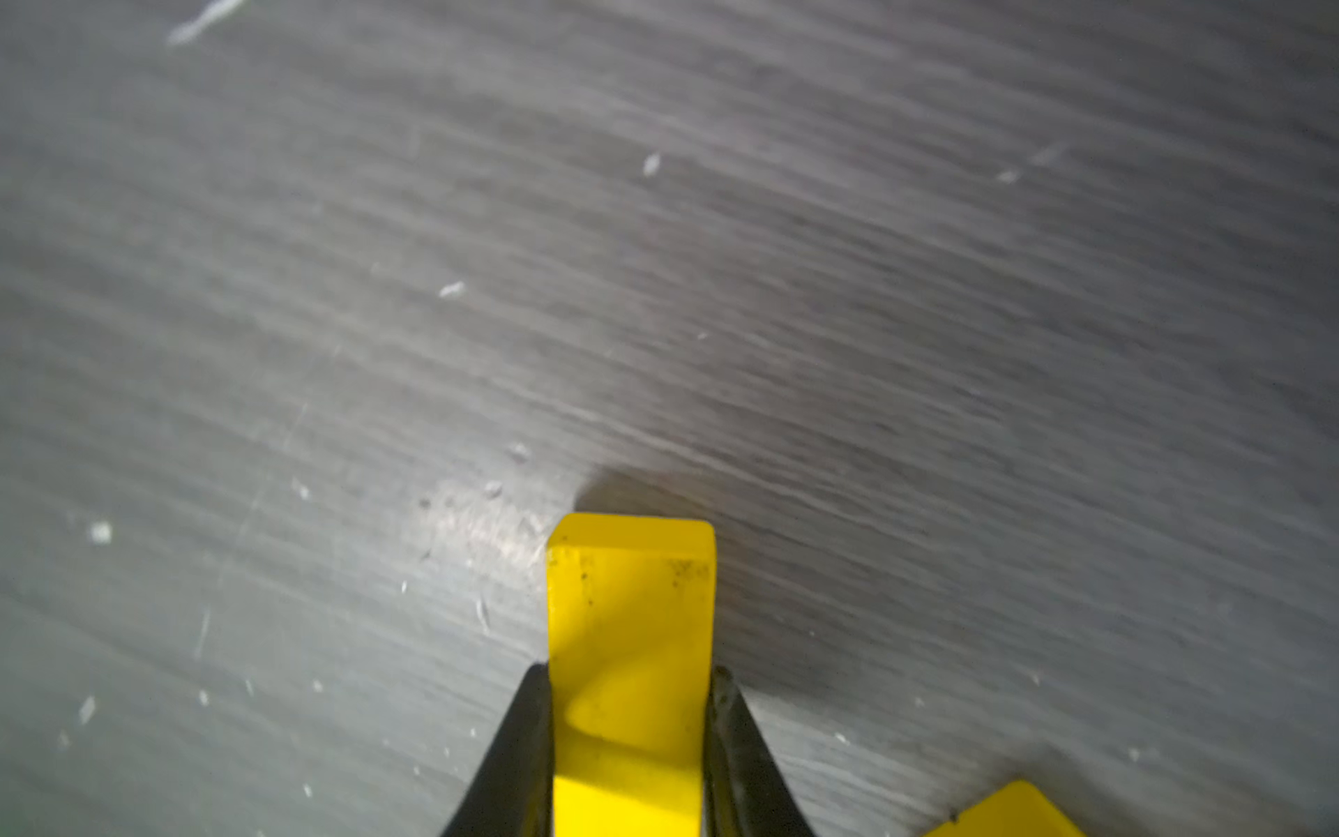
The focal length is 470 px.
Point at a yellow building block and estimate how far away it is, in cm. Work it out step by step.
Position in the image: (630, 568)
Edges: (549, 675), (710, 675)
Apparent size = 710 − 549 = 161 px
Actual size ≈ 2.7 cm
Depth = focal length × actual size / apparent size = 470 × 2.7 / 161 = 7.9 cm
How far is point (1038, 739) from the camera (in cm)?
9.0
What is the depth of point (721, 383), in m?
0.082
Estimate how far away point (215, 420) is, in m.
0.102
